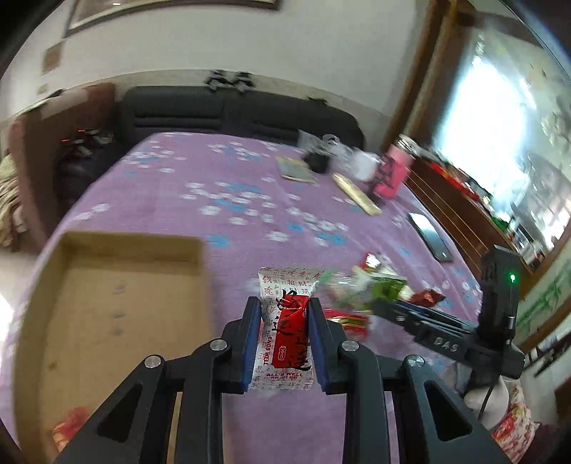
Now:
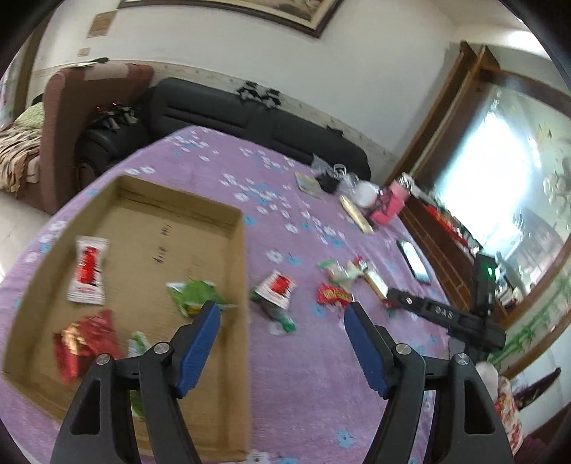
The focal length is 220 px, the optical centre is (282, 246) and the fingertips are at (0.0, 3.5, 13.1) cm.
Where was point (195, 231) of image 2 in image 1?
[154, 277]
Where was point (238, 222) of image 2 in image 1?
[200, 254]
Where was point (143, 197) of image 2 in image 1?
[94, 249]
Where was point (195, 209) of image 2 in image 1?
[150, 249]
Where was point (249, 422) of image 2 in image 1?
out of view
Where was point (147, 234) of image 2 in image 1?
[104, 295]
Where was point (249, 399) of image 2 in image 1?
out of view
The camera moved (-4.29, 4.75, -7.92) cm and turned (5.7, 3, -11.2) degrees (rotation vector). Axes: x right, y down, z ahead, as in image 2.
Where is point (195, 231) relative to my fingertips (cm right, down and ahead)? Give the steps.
Same point in image 1: (154, 277)
Lens distortion: too large to triangulate
Depth ≈ 28.6 cm
Right of the camera ≈ -12.0 cm
Down from the camera ≈ -2.0 cm
From the fingertips = (right, down, depth) - fingertips = (-12.0, -2.0, 28.6) - (0.0, 3.5, 13.1) = (-12.0, -5.5, 15.5) cm
Would closing now pinch that exact spot? no
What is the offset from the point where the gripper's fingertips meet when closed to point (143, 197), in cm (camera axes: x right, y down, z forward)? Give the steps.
Same point in image 1: (94, 249)
Lens distortion: too large to triangulate
Depth ≈ 26.8 cm
Right of the camera ≈ -20.1 cm
Down from the camera ≈ -7.1 cm
From the fingertips = (right, down, depth) - fingertips = (-20.1, -7.1, 26.8) - (0.0, 3.5, 13.1) = (-20.1, -10.6, 13.7) cm
Would closing now pinch that exact spot? no
